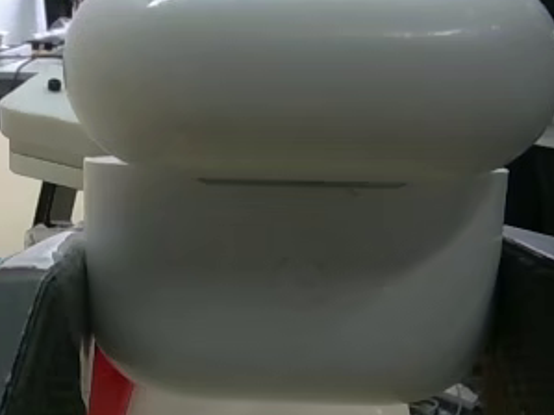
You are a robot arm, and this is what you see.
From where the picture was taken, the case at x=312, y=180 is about 8.0cm away.
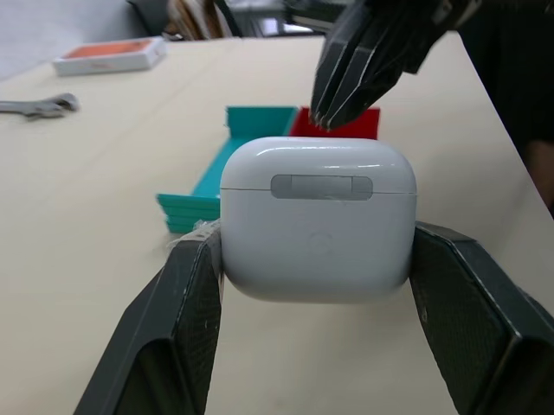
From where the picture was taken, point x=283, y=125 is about 33.9cm away.
